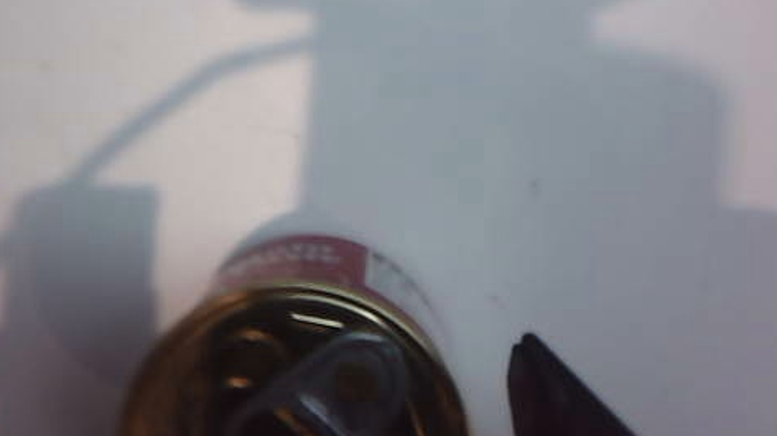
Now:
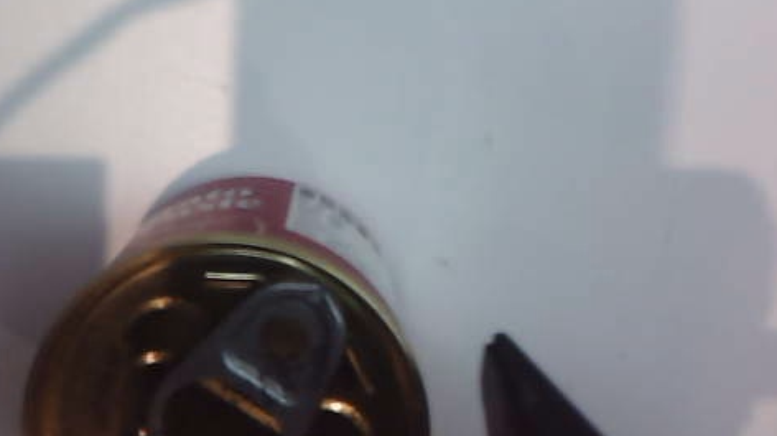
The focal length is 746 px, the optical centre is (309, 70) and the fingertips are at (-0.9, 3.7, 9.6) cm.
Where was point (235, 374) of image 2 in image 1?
[307, 409]
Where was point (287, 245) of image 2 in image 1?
[368, 300]
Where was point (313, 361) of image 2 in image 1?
[377, 407]
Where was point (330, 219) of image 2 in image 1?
[400, 285]
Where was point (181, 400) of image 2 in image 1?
[254, 426]
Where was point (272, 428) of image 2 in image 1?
out of view
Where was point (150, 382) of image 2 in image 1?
[228, 407]
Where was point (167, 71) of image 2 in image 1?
[250, 128]
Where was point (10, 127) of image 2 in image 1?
[111, 169]
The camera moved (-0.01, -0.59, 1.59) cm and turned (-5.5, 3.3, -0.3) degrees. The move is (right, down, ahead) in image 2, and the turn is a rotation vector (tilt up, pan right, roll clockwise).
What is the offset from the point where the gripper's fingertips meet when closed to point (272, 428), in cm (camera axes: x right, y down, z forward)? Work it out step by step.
In image 1: out of view, so can't triangulate
Depth ≈ 9.9 cm
Right of the camera = (x - centre x) · depth / focal length = (272 - 309) · 9.9 / 746 = -0.5 cm
Down from the camera = (y - centre y) · depth / focal length = (428 - 70) · 9.9 / 746 = 4.8 cm
From the fingertips = (right, down, depth) - fingertips = (-0.5, 4.8, 9.9) - (-0.9, 3.7, 9.6) = (0.4, 1.1, 0.3) cm
Would closing now pinch that exact spot? yes
